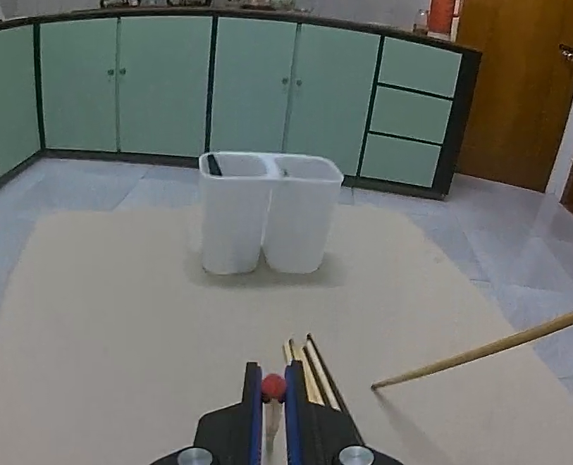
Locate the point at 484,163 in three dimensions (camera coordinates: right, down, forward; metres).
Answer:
(1.262, -0.452, 2.536)

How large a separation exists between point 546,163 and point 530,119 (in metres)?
0.339

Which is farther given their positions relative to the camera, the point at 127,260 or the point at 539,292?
the point at 539,292

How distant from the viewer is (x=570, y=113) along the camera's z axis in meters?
2.295

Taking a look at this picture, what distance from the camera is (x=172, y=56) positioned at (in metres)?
1.835

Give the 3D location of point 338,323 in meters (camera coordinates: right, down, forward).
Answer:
(0.055, 0.094, 0.441)

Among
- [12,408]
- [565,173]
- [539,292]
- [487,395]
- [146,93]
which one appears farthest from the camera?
[565,173]

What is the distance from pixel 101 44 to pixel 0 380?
1.931 meters

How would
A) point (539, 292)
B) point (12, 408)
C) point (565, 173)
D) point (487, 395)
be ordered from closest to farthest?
point (12, 408) → point (487, 395) → point (539, 292) → point (565, 173)

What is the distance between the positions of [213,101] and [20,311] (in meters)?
1.700

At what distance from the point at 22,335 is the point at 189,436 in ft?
0.665

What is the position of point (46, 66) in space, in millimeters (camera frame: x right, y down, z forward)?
(-1216, -875, 1856)

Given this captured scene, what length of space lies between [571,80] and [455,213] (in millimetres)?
1335

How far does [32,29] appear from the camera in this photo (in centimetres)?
174.2

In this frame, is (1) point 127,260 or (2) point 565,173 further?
(2) point 565,173

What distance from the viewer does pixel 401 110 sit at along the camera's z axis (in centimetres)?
190.3

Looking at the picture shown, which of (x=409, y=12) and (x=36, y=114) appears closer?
(x=36, y=114)

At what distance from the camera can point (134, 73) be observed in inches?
73.97

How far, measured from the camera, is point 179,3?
1.957m

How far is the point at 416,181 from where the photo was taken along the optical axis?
2.066 metres

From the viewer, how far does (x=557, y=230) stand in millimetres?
2049

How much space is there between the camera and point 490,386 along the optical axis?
14.90 inches

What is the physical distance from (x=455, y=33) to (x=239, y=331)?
2378mm
